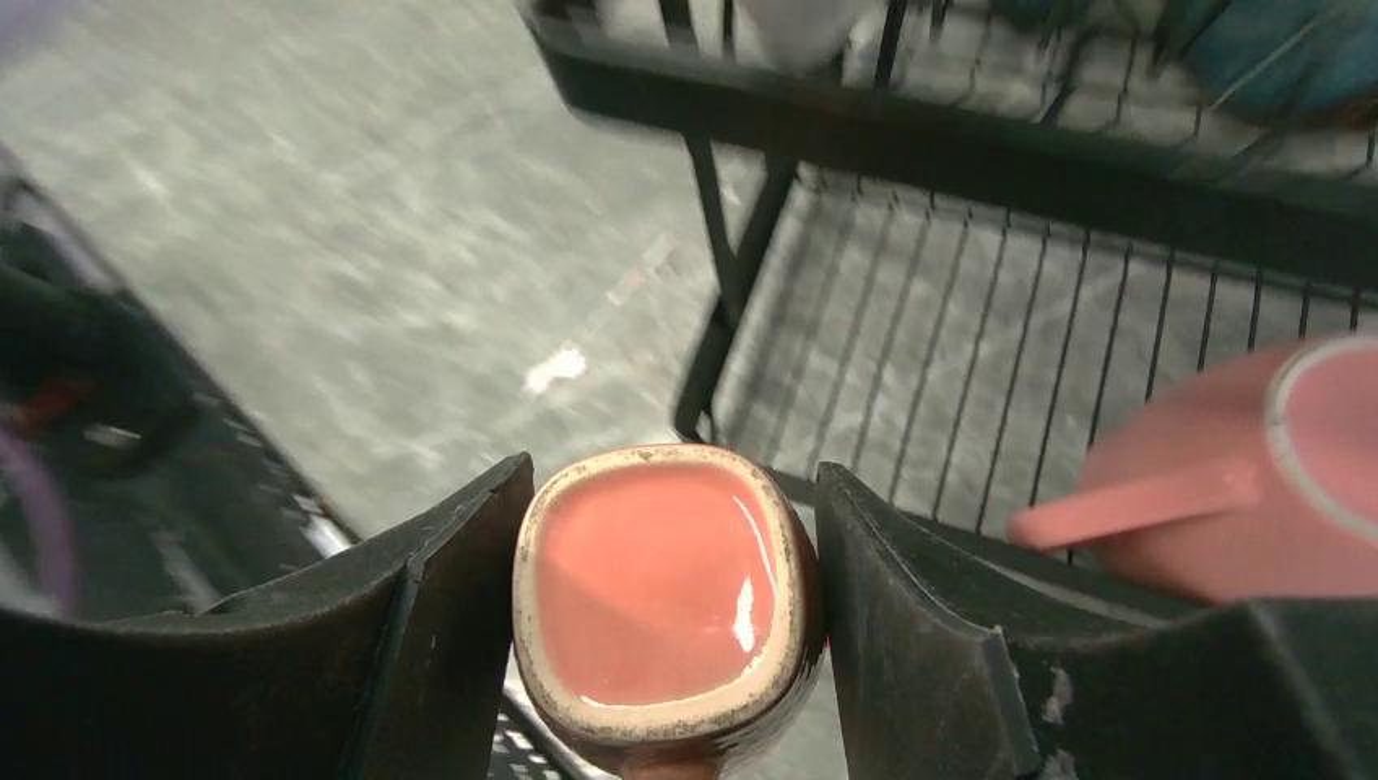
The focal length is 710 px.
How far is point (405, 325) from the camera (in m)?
0.380
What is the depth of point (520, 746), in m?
0.297
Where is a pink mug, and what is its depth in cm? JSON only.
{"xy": [1222, 507], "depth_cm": 19.1}
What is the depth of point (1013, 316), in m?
0.335
